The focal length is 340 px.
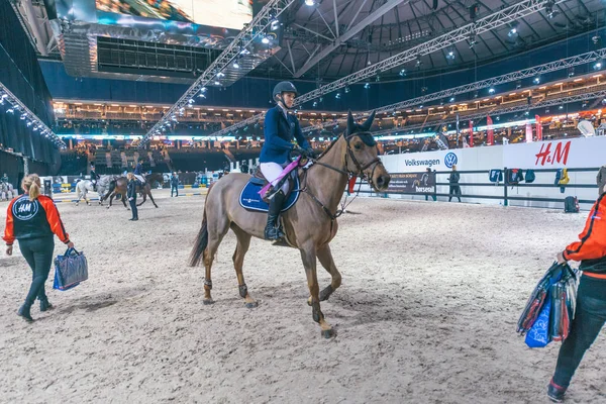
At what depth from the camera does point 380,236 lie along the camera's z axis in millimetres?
7586

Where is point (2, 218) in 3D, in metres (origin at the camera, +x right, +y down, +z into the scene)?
(-11.14, 0.62, 12.60)

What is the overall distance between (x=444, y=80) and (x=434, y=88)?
1287 mm

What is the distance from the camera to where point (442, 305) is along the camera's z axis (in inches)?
142

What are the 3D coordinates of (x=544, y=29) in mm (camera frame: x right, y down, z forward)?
(21184, -15081, 29766)

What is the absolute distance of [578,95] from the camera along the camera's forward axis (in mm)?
27188

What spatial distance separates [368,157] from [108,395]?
8.52ft

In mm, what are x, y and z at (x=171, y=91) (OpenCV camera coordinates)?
(-14942, -12537, 38531)

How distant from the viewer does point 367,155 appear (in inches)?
118

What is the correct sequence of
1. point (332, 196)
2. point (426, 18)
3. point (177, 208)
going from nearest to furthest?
point (332, 196) → point (177, 208) → point (426, 18)

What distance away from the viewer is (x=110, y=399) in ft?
7.19

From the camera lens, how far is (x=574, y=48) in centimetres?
2811

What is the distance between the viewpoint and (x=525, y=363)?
8.10 ft

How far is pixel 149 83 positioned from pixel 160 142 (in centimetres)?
808

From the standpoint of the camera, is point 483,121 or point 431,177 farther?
point 483,121

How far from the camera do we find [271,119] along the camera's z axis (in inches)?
134

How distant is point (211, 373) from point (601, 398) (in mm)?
2495

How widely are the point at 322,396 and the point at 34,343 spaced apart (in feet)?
8.66

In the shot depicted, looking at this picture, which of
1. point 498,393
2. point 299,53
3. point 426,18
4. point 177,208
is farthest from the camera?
point 299,53

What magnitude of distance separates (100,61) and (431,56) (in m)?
31.9

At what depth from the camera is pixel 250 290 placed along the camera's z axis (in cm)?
430

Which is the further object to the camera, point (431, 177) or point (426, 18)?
point (426, 18)

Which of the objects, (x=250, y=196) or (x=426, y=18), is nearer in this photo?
(x=250, y=196)
